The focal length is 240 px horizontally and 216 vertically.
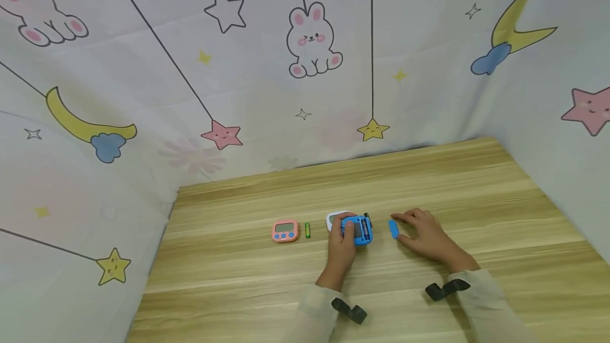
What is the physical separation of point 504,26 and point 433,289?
579mm

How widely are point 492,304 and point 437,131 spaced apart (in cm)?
47.8

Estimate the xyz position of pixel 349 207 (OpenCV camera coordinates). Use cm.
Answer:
(11.9, 10.6, 62.6)

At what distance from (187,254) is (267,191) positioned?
10.89 inches

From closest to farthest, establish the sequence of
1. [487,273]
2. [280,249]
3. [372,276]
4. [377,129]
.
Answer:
[487,273], [372,276], [280,249], [377,129]

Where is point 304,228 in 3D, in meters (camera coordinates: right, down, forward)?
(-0.001, 0.163, 0.614)

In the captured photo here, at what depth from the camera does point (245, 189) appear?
2.414 ft

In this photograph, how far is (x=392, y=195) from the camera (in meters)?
0.623

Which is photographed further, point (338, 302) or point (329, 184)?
point (329, 184)

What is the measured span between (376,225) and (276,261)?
261 mm

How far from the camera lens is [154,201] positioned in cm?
68.7

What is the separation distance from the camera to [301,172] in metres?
0.733

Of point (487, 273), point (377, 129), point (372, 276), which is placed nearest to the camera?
point (487, 273)

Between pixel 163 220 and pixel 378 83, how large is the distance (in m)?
0.714

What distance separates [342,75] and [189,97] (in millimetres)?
345

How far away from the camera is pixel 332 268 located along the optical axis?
47.5 centimetres

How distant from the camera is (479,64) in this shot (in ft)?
1.687

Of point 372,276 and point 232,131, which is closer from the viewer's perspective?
point 372,276

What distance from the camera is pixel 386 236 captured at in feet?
1.845

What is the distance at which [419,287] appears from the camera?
1.587ft

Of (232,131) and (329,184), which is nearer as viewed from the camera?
(232,131)

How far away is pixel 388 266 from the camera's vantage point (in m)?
0.521

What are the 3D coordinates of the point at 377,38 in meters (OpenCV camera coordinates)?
(0.143, -0.293, 0.469)
